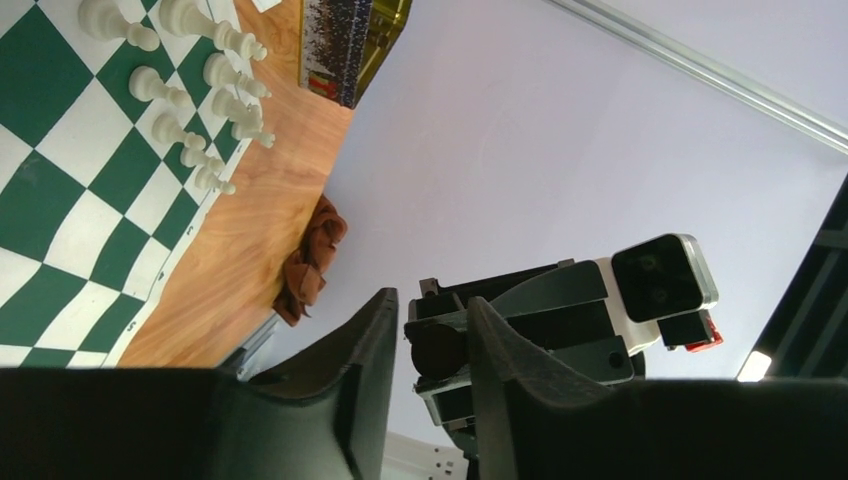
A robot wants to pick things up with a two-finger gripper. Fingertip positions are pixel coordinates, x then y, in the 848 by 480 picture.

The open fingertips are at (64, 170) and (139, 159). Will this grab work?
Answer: No

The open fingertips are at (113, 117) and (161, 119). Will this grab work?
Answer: No

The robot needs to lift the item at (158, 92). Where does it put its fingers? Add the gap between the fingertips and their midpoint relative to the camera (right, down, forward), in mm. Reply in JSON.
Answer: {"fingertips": [[132, 124], [161, 45]], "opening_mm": 38, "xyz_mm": [-130, -73, 195]}

